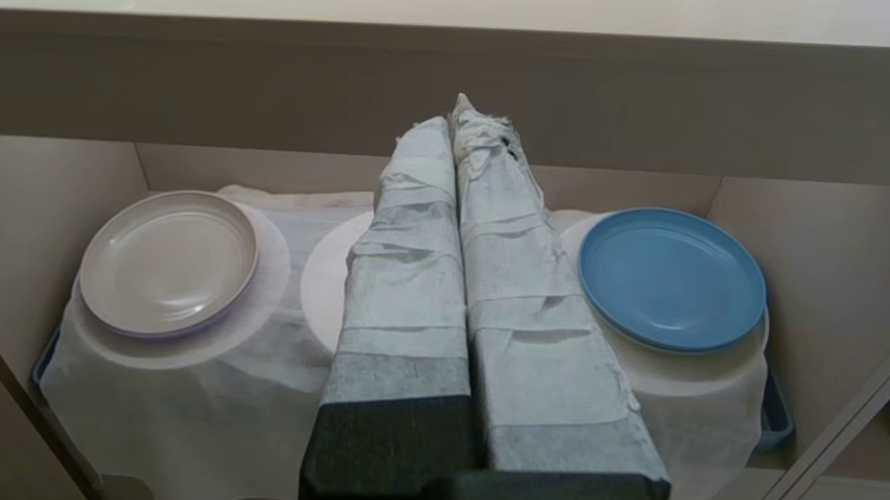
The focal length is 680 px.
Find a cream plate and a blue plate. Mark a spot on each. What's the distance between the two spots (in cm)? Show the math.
Cream plate: pixel (168, 265), depth ≈ 75.1 cm
Blue plate: pixel (670, 278), depth ≈ 74.0 cm
Gap in the image plane ≈ 55.7 cm
Depth gap = 75.1 − 74.0 = 1.1 cm
Straight-line distance = √(gap in the image plane² + depth gap²) = √(55.7² + 1.1²) = 55.7 cm
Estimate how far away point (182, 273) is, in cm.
74.4
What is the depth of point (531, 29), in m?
0.348
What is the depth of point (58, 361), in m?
0.697
